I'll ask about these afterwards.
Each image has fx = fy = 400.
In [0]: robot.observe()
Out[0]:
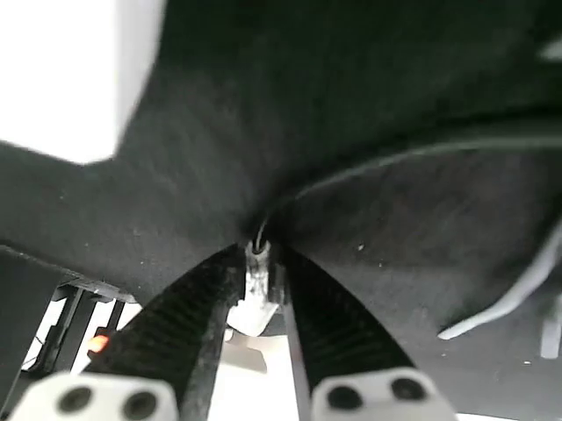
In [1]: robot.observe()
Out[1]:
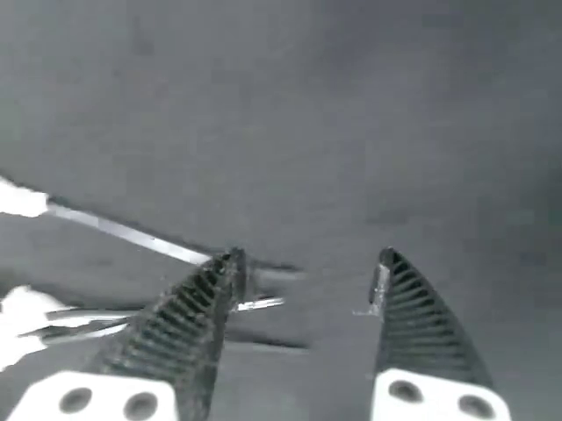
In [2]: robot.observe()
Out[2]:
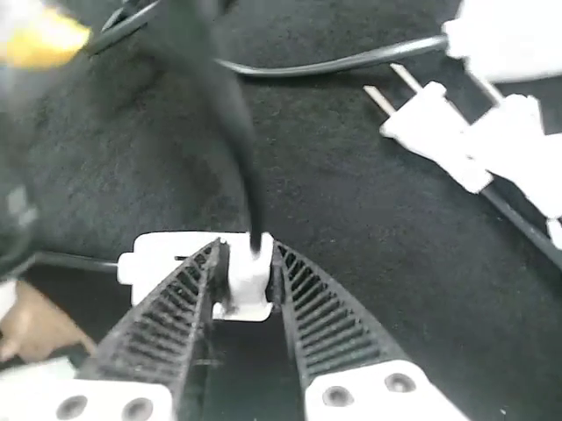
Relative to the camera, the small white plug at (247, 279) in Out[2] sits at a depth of 12.3 cm.
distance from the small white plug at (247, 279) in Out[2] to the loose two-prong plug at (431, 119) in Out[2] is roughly 8.2 cm
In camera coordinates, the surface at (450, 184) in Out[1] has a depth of 18.1 cm.
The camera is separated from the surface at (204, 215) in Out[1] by 19.8 cm.
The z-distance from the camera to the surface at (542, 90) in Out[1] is 16.0 cm.
